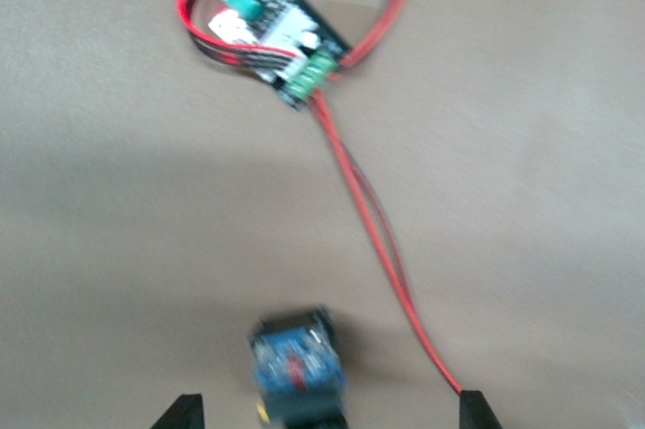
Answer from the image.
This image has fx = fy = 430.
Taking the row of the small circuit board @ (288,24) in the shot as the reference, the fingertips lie below it.
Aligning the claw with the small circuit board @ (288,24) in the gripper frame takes 1.9 cm to the left and 14.7 cm up.
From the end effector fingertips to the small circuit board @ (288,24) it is 14.9 cm.
